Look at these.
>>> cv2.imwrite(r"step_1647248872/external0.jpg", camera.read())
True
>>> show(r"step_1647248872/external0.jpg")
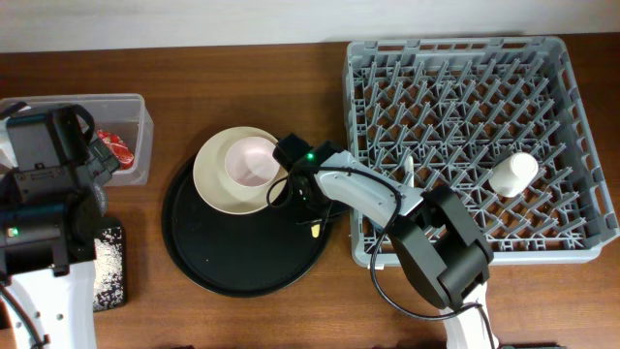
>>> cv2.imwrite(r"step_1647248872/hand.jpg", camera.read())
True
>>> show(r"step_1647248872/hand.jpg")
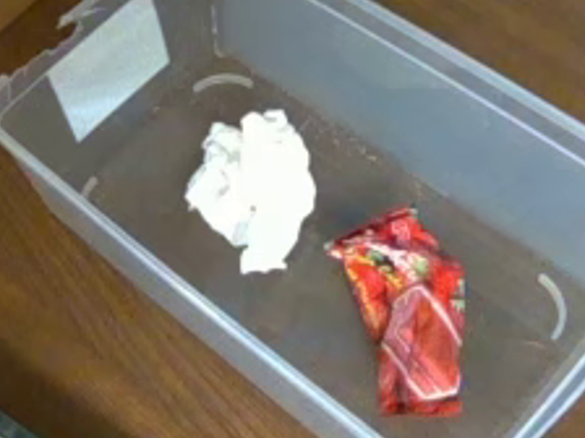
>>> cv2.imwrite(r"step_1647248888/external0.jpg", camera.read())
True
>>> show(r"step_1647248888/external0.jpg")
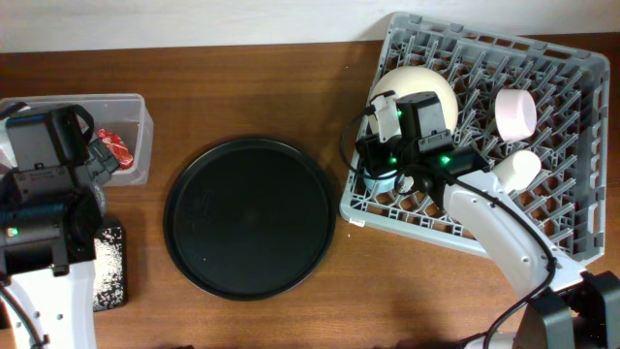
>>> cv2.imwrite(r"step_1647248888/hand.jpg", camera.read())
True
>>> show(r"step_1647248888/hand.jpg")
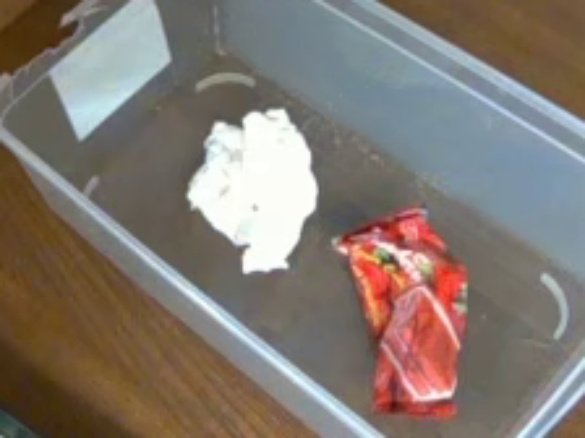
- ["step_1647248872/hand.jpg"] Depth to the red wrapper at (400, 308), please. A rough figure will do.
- 17 inches.
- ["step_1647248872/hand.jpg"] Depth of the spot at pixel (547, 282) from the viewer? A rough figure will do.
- 19 inches.
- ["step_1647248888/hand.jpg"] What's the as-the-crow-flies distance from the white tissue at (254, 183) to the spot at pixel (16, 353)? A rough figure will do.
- 7 inches.
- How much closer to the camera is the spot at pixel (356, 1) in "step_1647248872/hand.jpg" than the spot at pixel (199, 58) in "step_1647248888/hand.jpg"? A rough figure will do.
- 4 inches.
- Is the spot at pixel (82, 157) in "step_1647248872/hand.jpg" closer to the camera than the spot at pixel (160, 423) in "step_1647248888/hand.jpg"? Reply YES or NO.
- NO.
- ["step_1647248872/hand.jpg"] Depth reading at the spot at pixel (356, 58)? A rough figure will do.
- 19 inches.
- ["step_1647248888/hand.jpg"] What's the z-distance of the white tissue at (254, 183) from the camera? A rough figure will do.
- 19 inches.
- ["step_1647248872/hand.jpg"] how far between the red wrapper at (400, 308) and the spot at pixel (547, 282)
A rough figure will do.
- 4 inches.
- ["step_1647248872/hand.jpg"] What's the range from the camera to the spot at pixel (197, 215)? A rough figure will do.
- 20 inches.
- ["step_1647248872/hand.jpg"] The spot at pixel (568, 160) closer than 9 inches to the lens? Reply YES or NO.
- NO.
